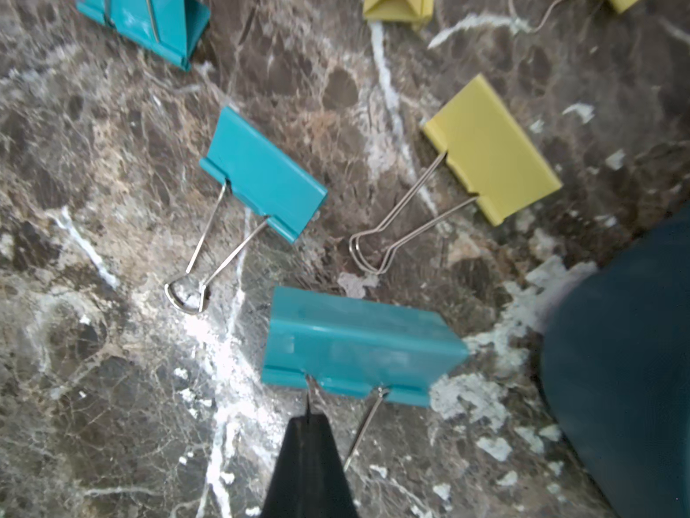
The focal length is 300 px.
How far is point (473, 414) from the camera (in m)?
0.135
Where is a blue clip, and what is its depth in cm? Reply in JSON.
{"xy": [245, 162], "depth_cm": 12.0}
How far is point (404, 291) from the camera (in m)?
0.134
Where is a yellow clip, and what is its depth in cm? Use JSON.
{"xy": [495, 160], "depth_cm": 11.9}
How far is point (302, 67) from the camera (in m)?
0.131
